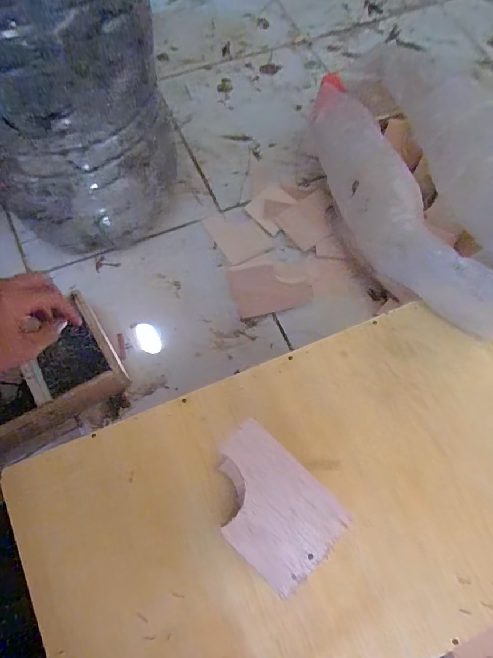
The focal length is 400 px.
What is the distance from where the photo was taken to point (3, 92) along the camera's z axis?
1.302 ft

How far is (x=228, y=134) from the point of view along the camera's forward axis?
72.4 cm

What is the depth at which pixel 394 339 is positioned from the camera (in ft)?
1.39

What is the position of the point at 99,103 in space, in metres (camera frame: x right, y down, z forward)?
(-0.146, -0.216, 0.440)

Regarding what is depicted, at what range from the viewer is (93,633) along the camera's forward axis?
297 mm

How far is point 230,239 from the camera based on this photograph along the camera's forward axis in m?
0.63

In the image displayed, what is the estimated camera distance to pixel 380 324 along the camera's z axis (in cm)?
43.4

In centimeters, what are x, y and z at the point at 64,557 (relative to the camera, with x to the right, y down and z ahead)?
(-15.7, 19.7, 31.9)

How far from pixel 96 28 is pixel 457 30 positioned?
755 millimetres

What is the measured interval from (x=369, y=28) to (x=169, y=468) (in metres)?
0.91

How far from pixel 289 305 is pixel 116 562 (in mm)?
396

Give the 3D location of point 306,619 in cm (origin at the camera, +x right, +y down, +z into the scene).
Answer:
(5.1, 24.4, 30.3)

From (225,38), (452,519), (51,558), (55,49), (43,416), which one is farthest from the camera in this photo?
(225,38)

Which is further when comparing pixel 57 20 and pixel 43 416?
pixel 43 416

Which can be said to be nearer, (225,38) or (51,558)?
(51,558)

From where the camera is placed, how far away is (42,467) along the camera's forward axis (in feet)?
1.18

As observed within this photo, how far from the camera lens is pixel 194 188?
2.227 feet

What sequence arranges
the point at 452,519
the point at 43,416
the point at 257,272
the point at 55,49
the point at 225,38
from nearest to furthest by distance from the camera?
the point at 452,519 → the point at 55,49 → the point at 43,416 → the point at 257,272 → the point at 225,38

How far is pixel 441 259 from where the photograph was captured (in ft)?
1.28

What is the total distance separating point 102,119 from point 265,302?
28.2 centimetres

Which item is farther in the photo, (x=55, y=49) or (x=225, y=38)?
(x=225, y=38)

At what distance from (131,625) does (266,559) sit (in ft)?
0.50

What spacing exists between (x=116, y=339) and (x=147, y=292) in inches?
3.28
